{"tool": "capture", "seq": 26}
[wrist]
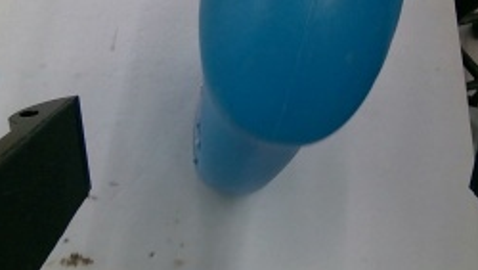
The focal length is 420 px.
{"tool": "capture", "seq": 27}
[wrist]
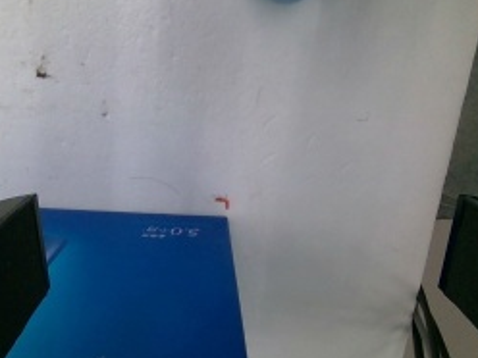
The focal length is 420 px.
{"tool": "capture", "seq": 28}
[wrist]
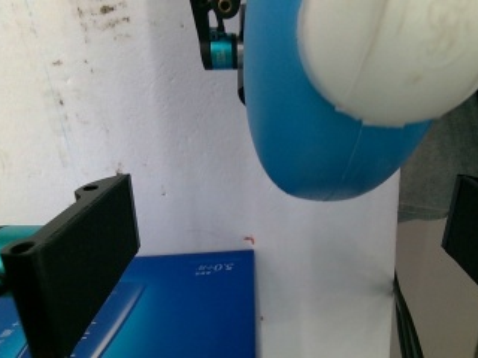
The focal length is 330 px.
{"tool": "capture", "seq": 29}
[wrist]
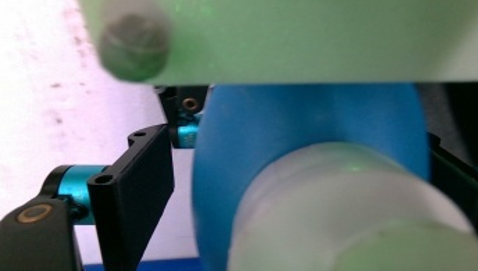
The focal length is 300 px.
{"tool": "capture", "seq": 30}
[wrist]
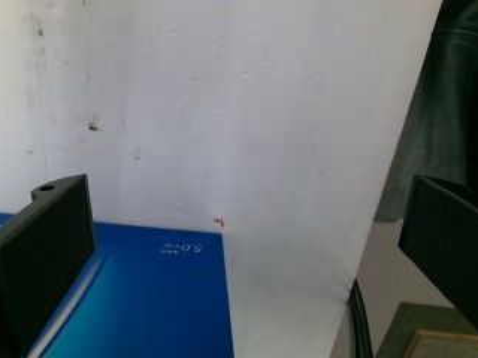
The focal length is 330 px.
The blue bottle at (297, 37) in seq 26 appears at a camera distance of 98 mm.
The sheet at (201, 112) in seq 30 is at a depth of 260 mm.
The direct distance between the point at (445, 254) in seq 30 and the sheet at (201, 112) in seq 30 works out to 208 mm.
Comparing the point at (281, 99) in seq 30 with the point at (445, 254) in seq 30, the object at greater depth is the point at (281, 99) in seq 30.
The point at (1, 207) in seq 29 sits 302 mm from the camera.
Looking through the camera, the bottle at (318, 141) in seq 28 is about 72 mm away.
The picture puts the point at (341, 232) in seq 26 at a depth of 249 mm.
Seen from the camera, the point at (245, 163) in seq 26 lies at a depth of 174 mm.
